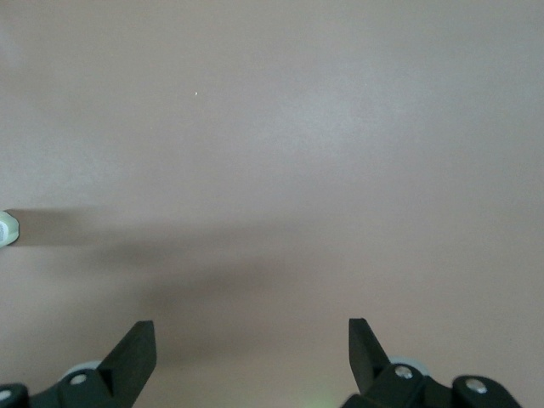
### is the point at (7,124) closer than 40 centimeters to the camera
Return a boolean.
False

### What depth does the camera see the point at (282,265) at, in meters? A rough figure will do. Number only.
0.65

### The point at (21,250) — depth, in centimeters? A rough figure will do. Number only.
66

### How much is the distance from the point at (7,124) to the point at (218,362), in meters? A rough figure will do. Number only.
0.63

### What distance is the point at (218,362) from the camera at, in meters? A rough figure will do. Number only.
0.68

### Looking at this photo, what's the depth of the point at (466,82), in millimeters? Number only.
597

